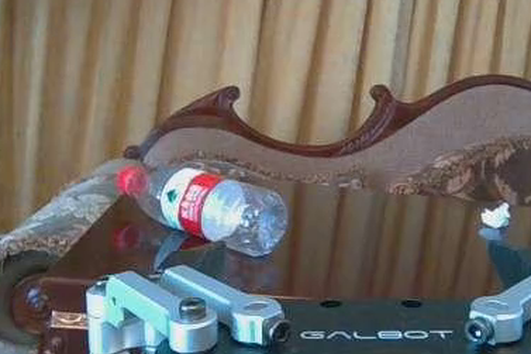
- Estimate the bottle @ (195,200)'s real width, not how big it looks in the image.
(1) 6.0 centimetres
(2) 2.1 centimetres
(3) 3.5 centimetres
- 1
